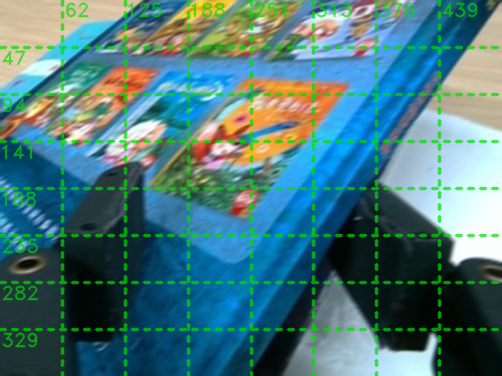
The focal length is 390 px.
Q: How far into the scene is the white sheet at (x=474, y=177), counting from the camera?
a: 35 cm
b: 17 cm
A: b
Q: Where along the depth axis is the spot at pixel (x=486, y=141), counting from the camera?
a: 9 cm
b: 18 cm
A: b
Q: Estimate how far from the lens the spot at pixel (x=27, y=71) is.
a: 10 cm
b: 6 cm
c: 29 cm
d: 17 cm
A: c
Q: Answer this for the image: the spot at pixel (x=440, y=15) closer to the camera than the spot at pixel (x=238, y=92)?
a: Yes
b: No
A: a
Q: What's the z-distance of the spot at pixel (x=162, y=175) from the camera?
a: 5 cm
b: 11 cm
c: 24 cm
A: b
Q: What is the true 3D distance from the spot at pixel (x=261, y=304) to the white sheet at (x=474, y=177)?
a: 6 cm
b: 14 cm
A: b
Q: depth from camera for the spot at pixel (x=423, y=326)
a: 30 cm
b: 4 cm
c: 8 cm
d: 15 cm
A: c
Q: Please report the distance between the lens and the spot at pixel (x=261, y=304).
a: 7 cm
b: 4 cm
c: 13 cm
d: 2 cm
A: a
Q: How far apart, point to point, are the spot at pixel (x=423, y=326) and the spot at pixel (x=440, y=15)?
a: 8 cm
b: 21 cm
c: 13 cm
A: a
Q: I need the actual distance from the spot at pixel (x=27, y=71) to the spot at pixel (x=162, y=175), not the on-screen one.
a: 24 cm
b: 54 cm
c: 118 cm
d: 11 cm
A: a
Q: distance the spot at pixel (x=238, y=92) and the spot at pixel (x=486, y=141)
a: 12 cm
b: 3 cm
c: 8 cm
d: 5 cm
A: a
